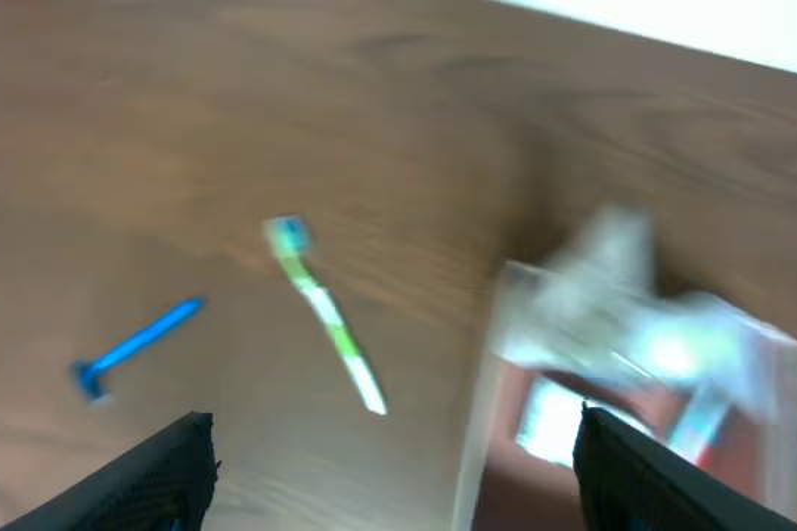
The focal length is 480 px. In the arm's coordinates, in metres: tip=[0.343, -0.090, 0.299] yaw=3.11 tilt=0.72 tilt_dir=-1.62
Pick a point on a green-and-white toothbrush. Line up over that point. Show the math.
Green-and-white toothbrush: at (326, 316)
Going straight down, the gripper lands at: (376, 406)
Offset right in the image ≈ -0.044 m
Offset up in the image ≈ 0.075 m
Image right, in the arm's axes = (cos(yaw), sin(yaw)) = (cos(3.11), sin(3.11)) = (-1.000, 0.032)
Image up, in the arm's axes = (-sin(yaw), cos(yaw)) = (-0.032, -1.000)
Move = offset right × image right + offset up × image up = -0.044 × (-1.000, 0.032) + 0.075 × (-0.032, -1.000) = (0.042, -0.076) m
Target = tip + move = (0.343, -0.090) + (0.042, -0.076) = (0.385, -0.166) m
Distance to move = √(0.042² + (-0.076)²) = 0.087 m
Lined up to begin with (within 0.02 m)? 0.087 ≥ 0.02, so no
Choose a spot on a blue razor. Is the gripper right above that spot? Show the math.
Blue razor: at (136, 347)
Going straight down, the gripper lands at: (376, 406)
Offset right in the image ≈ -0.208 m
Offset up in the image ≈ 0.046 m
Image right, in the arm's axes = (cos(yaw), sin(yaw)) = (cos(3.11), sin(3.11)) = (-1.000, 0.032)
Image up, in the arm's axes = (-sin(yaw), cos(yaw)) = (-0.032, -1.000)
Move = offset right × image right + offset up × image up = -0.208 × (-1.000, 0.032) + 0.046 × (-0.032, -1.000) = (0.207, -0.053) m
Target = tip + move = (0.343, -0.090) + (0.207, -0.053) = (0.550, -0.143) m
Distance to move = √(0.207² + (-0.053)²) = 0.214 m
Lined up (within 0.02 m)? 0.214 ≥ 0.02, so no
